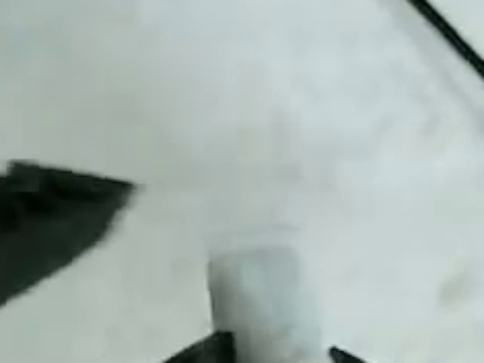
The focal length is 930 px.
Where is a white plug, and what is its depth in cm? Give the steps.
Location: (262, 306)
Opposite edges: (238, 357), (320, 324)
Span in the image = sqrt((320 - 238)^2 + (357 - 324)^2) = 88 px
Real span ≈ 1.3 cm
Depth = focal length * real span / span in the image = 930 * 1.3 / 88 = 13.7 cm
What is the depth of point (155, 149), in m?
0.275
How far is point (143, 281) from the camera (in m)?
0.263
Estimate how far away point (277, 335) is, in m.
0.130
